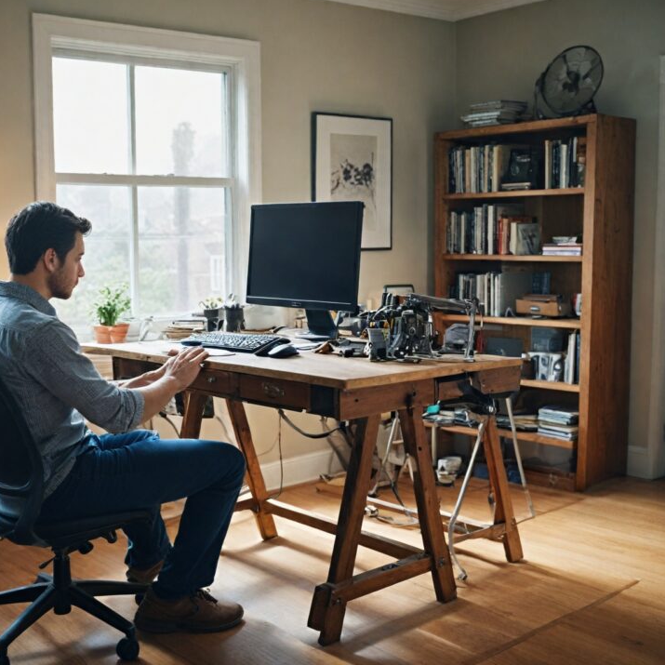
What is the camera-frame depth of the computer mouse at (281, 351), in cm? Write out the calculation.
Edges: (267, 354), (297, 350)
Actual size across the view ≈ 10.4 cm
Size in pixels = √((297 − 267)² + (354 − 350)²) = 30 px
Focal length ≈ 920 px
Distance = focal length × actual size / size in pixels = 920 × 10.4 / 30 = 318.9 cm
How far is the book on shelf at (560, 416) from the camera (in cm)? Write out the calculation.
Edges: (537, 412), (578, 418)
Actual size across the view ≈ 21.1 cm
Size in pixels = √((578 − 537)² + (418 − 412)²) = 41 px
Distance = focal length × actual size / size in pixels = 920 × 21.1 / 41 = 473.5 cm
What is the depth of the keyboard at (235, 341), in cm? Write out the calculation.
Edges: (187, 338), (289, 342)
Actual size across the view ≈ 36.8 cm
Size in pixels = √((289 − 187)² + (342 − 338)²) = 102 px
Distance = focal length × actual size / size in pixels = 920 × 36.8 / 102 = 331.9 cm
